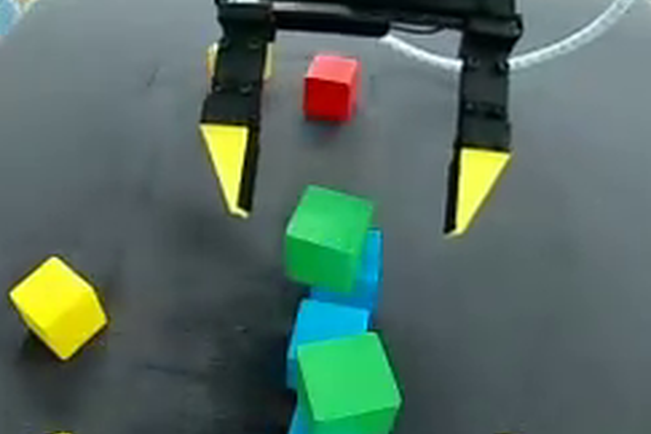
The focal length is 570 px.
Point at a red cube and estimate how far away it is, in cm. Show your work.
Location: (328, 92)
Edge pixels: (328, 121), (334, 57)
Apparent size = sqrt((334 - 328)^2 + (121 - 57)^2) = 64 px
True size ≈ 4.3 cm
Depth = focal length * true size / apparent size = 570 * 4.3 / 64 = 38.3 cm
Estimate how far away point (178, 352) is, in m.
0.26
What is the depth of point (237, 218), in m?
0.32
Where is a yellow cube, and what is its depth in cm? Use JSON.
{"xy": [54, 301], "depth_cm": 24.7}
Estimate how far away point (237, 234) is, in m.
0.31
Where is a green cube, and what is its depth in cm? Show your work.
Location: (346, 381)
Edge pixels: (305, 401), (395, 378)
Apparent size = sqrt((395 - 305)^2 + (401 - 378)^2) = 93 px
True size ≈ 3.3 cm
Depth = focal length * true size / apparent size = 570 * 3.3 / 93 = 20.2 cm
